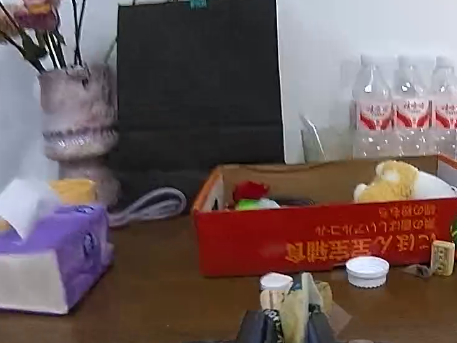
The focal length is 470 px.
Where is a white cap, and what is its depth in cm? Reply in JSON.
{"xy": [368, 272], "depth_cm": 43.7}
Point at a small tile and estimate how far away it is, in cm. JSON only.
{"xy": [444, 256], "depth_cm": 45.0}
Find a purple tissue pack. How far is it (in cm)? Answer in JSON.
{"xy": [46, 259], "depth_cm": 37.8}
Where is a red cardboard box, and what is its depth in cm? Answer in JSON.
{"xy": [352, 231], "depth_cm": 46.3}
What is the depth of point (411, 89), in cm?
74.0
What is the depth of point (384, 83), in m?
0.748
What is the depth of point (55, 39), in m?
0.628
